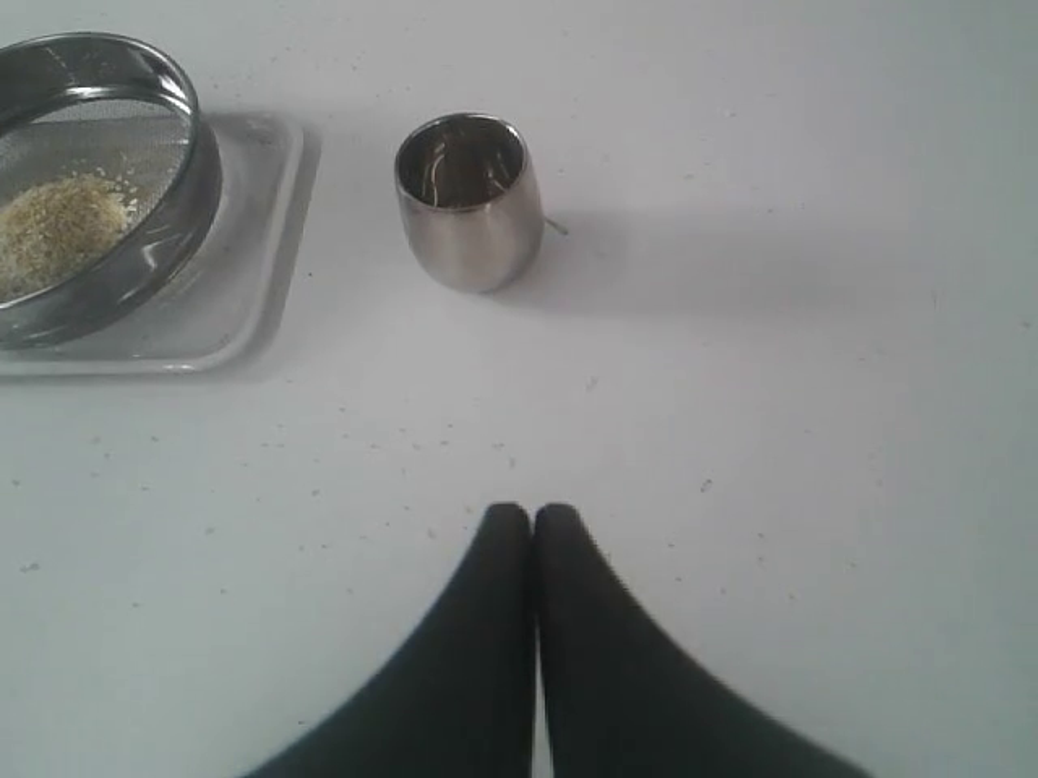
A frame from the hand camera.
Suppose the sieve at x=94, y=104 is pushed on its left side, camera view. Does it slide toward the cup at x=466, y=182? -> yes
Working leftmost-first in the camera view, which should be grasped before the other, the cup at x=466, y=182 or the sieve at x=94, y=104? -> the sieve
